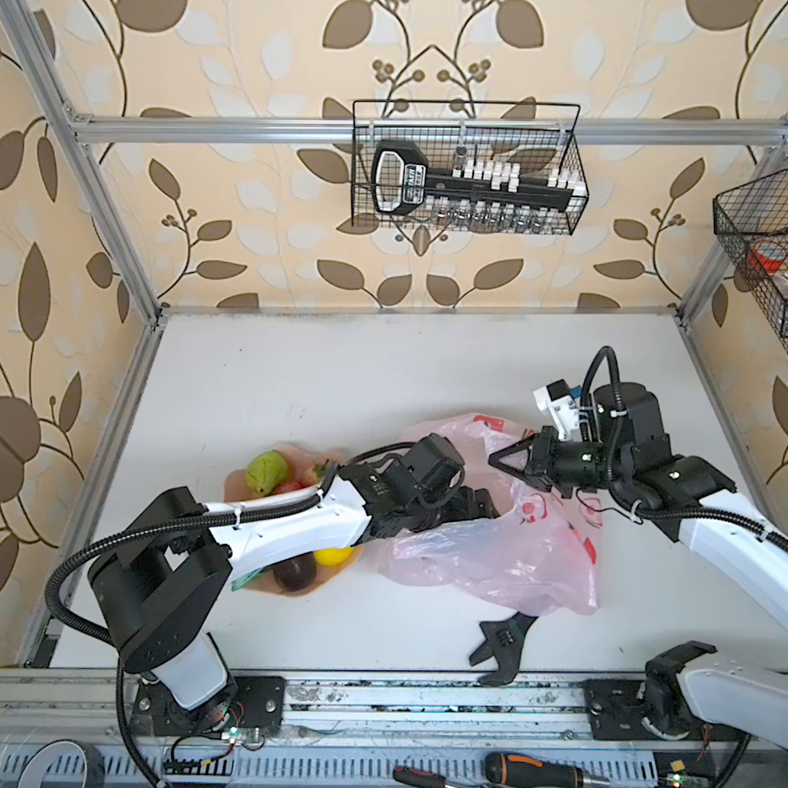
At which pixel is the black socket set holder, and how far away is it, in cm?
(403, 182), 85.6 cm
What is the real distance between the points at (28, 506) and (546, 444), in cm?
76.5
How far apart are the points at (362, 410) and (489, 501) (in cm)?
37.4
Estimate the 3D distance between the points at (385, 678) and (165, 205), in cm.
89.2
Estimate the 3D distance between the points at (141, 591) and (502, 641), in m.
0.54
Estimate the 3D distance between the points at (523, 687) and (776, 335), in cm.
59.7
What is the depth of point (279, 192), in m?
1.04
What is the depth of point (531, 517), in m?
0.75
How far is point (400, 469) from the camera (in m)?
0.67
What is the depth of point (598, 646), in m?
0.81
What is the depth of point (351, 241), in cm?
111.8
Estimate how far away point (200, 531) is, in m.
0.48
